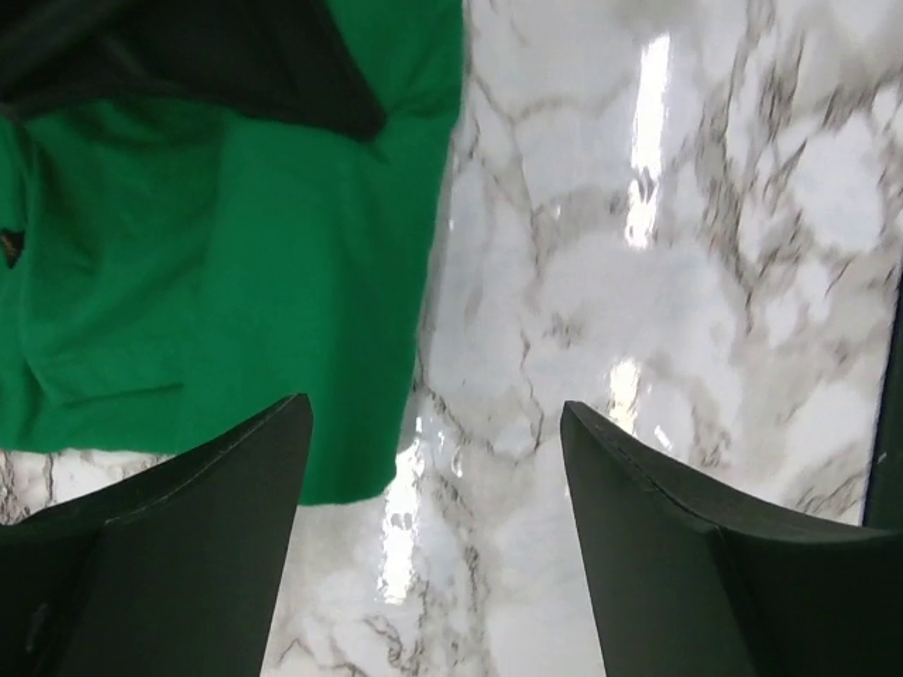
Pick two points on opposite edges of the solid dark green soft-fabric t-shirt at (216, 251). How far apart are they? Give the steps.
Physical size ≈ 17.2 cm
Edges: (23, 251), (428, 251)
Size in the image = 428 − 23 = 405 px
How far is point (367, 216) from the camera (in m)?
0.205
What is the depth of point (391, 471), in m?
0.218
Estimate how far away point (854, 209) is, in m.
0.236
